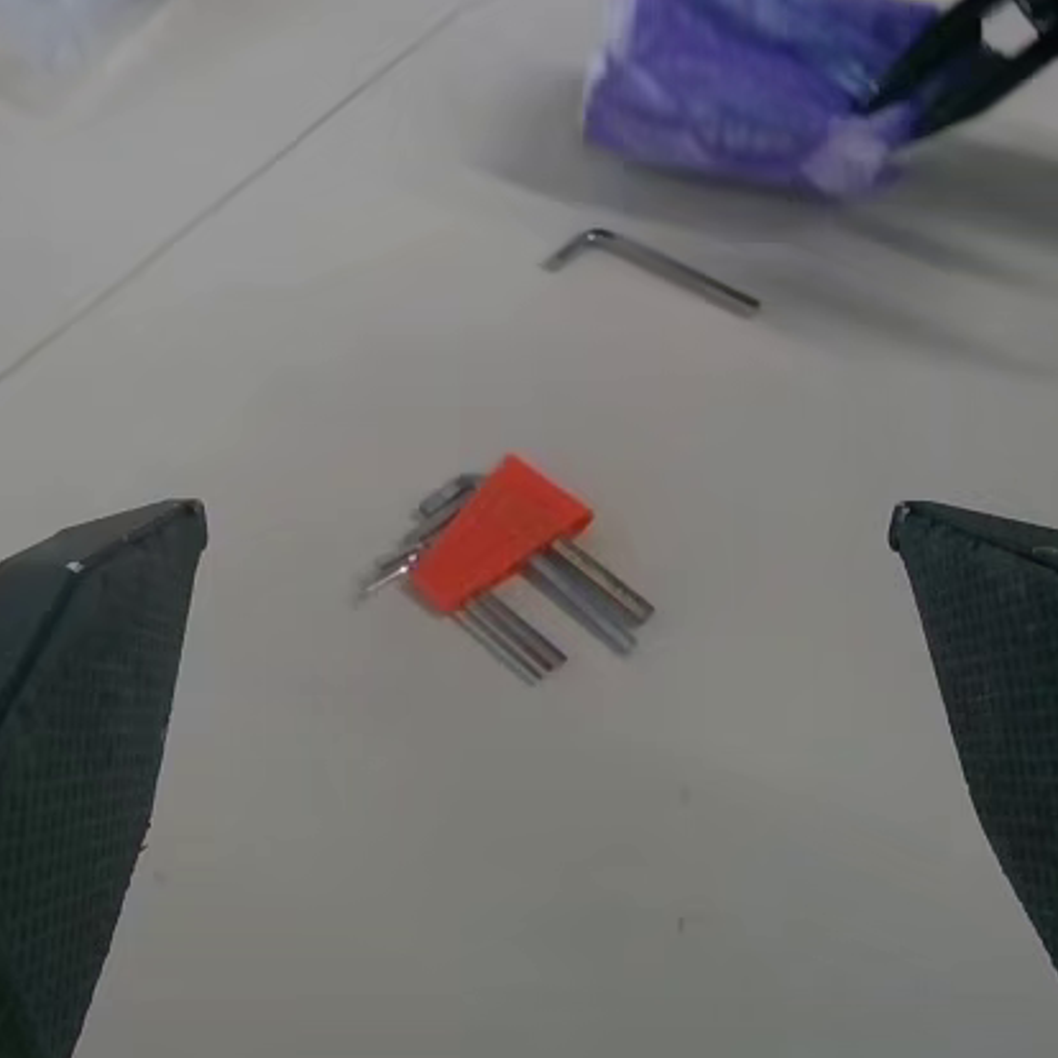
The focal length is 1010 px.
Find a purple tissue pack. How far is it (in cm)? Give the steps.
Position in the image: (734, 65)
Edges: (608, 41), (914, 114)
Span in the image = sqrt((914 - 608)^2 + (114 - 41)^2) = 315 px
Real span ≈ 10.7 cm
Distance = focal length * real span / span in the image = 1010 * 10.7 / 315 = 34.3 cm
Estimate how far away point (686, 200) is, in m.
0.380
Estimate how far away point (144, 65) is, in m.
0.452
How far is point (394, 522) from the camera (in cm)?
28.2
